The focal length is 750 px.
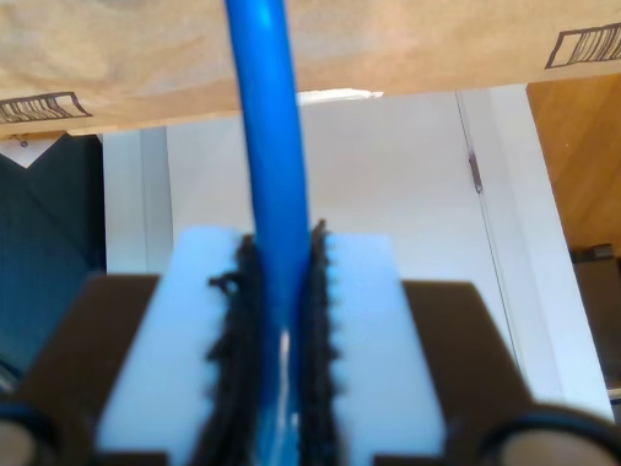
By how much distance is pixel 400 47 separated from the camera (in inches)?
16.77

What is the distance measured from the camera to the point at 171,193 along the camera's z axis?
5.529 feet

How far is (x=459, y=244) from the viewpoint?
165.4 centimetres

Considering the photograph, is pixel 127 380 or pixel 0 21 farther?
pixel 0 21

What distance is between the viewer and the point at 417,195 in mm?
1712

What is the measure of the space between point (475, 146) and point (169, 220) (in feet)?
2.42

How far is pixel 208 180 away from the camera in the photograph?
1714mm

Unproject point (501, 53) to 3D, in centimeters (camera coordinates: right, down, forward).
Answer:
(11.2, -10.5, 44.4)

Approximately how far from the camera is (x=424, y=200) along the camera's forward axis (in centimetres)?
170.7

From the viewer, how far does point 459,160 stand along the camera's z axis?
176.9 centimetres

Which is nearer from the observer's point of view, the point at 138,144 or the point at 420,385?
the point at 420,385

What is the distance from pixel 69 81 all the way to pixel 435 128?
1464 mm

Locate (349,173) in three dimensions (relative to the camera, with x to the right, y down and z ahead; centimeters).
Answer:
(8.9, -13.8, 173.2)

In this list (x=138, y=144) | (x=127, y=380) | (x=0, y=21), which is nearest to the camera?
(x=127, y=380)

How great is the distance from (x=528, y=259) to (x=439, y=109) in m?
0.44

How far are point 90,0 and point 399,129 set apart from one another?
4.809 ft

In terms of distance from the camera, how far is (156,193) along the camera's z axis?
168.1 centimetres

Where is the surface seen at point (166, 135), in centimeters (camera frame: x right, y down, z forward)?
(-33.8, -22.9, 175.5)

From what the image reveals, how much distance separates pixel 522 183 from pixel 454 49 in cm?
137.4

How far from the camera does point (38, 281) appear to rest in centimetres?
130.1

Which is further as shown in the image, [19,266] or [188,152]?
[188,152]

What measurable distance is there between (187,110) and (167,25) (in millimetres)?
71

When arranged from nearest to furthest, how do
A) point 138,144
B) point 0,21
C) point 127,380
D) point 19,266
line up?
point 127,380 → point 0,21 → point 19,266 → point 138,144
